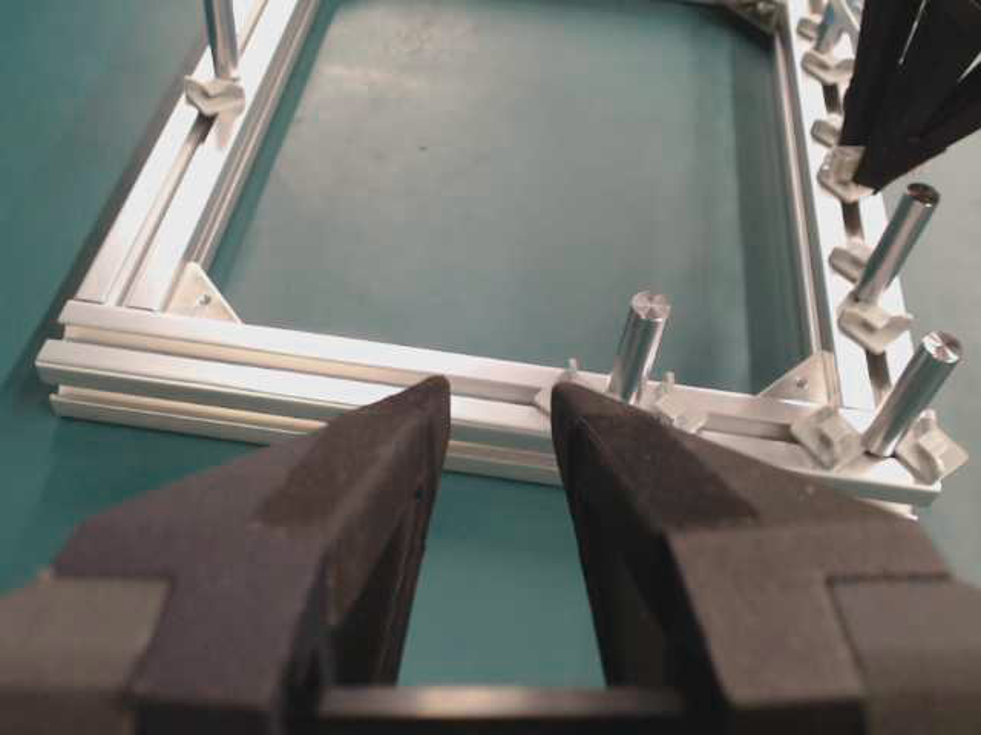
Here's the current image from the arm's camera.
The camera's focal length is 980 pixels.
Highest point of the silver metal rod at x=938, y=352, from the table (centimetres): 7.9
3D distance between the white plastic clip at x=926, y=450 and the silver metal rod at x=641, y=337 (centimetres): 10.9
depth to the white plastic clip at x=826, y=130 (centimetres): 43.0
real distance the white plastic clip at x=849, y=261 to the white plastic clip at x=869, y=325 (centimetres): 3.3
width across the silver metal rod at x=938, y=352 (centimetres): 1.2
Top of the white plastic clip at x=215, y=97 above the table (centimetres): 3.6
